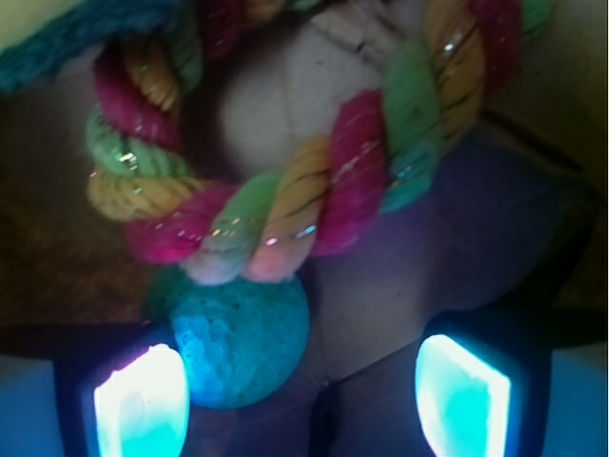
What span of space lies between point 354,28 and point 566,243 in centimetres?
7.3

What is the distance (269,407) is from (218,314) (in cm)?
4.2

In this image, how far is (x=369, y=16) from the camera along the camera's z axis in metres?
0.064

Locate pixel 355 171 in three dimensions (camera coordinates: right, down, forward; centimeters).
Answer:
(1.3, -1.2, 6.2)

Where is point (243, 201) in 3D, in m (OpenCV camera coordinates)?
(-0.010, -0.007, 0.066)

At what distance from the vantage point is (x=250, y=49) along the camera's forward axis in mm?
71

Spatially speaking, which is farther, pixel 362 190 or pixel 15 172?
pixel 15 172

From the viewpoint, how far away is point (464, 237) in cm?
7.8

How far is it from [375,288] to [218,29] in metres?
0.072

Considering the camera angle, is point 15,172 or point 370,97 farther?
point 15,172

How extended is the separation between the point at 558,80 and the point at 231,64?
75mm

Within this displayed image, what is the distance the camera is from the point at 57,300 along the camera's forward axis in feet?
0.309

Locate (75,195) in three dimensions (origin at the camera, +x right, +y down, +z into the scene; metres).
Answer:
(-0.065, -0.011, 0.092)

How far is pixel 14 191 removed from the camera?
92mm

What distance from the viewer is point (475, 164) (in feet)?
0.244

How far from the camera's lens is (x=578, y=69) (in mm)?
61

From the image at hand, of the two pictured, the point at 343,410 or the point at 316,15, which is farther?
the point at 343,410

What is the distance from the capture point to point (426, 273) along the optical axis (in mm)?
82

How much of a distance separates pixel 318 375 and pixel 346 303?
28 millimetres

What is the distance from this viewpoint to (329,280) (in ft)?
0.283

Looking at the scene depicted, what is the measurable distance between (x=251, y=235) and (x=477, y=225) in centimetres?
5.7
